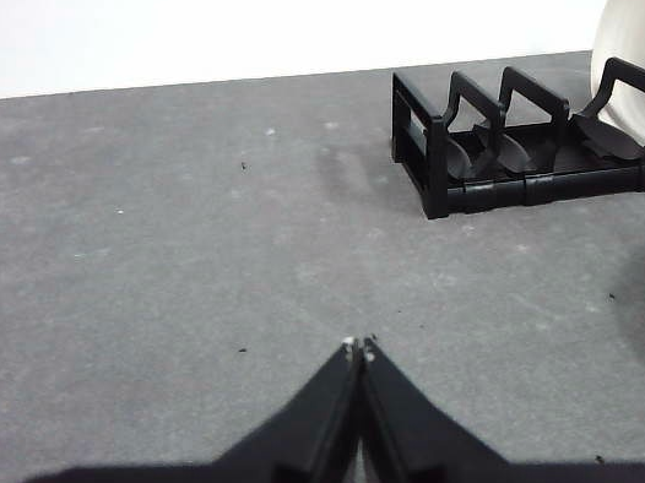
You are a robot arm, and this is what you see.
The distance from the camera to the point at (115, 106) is 66.6 centimeters.
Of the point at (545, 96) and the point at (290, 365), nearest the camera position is the point at (290, 365).
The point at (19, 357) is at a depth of 31.7 centimeters.
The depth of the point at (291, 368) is 29.6 centimeters.
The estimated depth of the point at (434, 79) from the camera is 70.4 centimeters.
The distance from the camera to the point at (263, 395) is 28.2 centimeters.
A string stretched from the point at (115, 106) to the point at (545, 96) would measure 47.8 centimeters.
